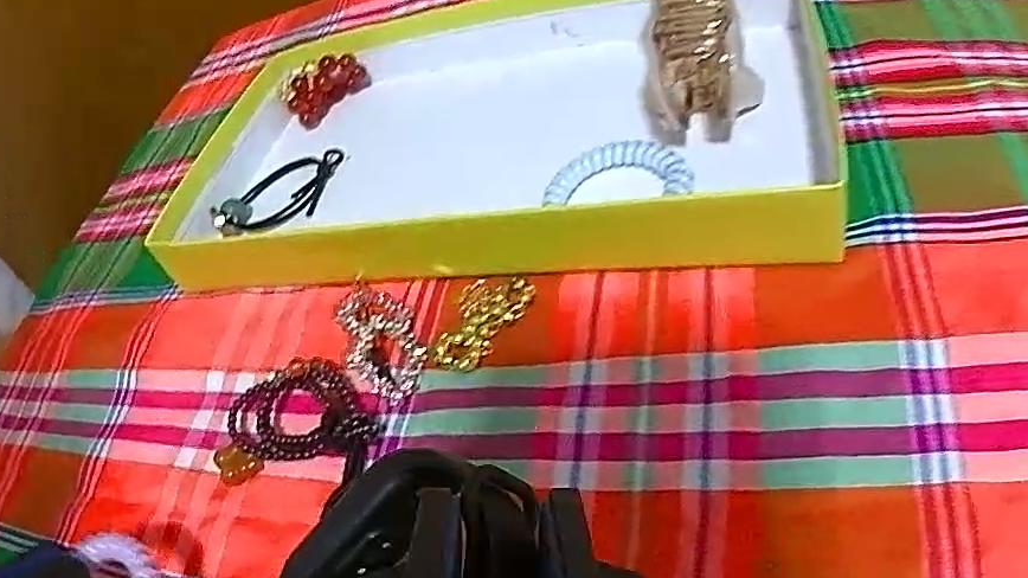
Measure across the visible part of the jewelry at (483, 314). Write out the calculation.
Real size ≈ 4.1 cm
Opposite edges: (440, 367), (515, 277)
Apparent size = √((515 − 440)² + (367 − 277)²) = 117 px
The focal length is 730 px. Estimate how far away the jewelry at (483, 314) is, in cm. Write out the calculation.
Distance = focal length × real size / apparent size = 730 × 4.1 / 117 = 25.6 cm
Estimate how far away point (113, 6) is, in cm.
74.4
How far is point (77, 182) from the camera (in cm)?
96.4
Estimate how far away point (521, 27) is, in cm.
33.5
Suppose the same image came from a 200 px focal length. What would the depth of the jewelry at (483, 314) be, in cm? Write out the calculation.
Distance = focal length × real size / apparent size = 200 × 4.1 / 117 = 7.0 cm
